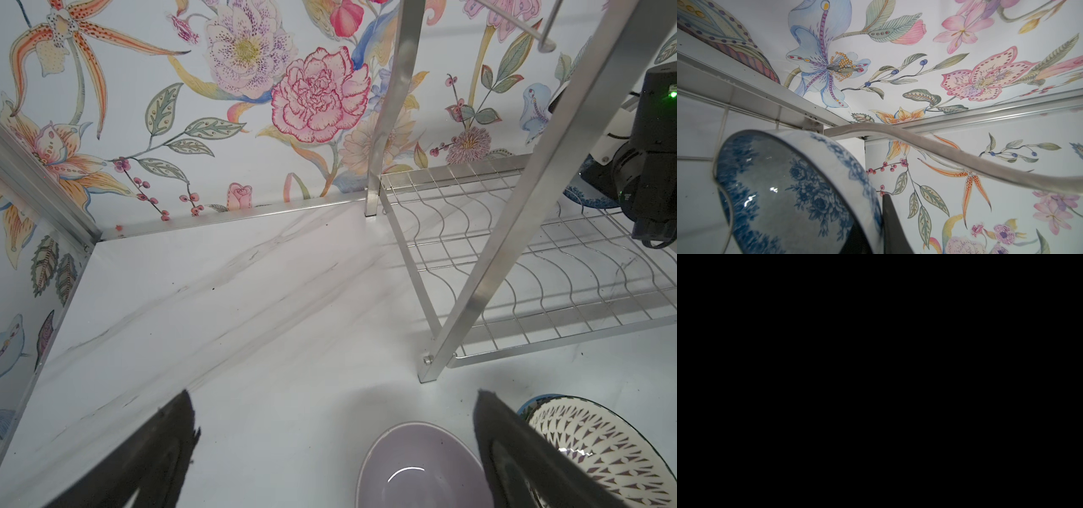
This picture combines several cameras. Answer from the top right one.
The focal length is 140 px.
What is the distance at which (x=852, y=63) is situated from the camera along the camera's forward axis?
8.64 inches

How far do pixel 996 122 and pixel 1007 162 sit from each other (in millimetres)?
99

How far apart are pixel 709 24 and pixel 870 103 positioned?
258 millimetres

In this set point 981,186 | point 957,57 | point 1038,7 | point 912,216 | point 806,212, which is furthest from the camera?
point 912,216

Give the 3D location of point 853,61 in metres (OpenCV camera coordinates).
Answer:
(-0.032, -0.084, 0.218)

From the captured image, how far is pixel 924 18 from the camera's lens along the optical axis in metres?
0.16

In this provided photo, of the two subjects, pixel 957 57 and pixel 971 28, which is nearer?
pixel 971 28

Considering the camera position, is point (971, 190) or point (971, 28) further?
point (971, 190)

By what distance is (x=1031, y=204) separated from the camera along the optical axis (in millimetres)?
322

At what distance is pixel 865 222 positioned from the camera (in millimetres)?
63

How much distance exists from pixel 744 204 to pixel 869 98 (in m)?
0.25

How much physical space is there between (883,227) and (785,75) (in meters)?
0.23

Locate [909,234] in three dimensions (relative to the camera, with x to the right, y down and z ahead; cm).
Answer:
(9.6, 29.4, 39.0)

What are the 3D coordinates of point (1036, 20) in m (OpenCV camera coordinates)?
(0.197, -0.113, 0.172)

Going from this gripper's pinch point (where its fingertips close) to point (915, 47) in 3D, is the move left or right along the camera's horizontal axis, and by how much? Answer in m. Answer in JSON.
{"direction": "right", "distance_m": 0.059}

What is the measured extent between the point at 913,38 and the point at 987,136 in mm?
354

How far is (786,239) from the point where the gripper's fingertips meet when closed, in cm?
8.4

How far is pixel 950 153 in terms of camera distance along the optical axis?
107 millimetres

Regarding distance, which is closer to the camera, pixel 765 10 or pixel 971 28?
pixel 765 10

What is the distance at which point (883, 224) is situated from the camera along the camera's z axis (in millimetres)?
70

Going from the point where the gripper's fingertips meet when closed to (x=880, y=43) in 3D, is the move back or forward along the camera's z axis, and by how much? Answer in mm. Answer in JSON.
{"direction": "forward", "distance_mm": 97}

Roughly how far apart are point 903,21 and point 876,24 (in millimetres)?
31

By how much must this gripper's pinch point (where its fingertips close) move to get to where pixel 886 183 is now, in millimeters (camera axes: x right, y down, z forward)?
(38, 136, 353)

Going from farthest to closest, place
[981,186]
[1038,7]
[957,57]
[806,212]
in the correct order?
[981,186] → [957,57] → [1038,7] → [806,212]

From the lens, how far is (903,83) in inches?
10.78

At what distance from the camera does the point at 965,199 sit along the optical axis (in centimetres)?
36.6

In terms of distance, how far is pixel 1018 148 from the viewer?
1.164 feet
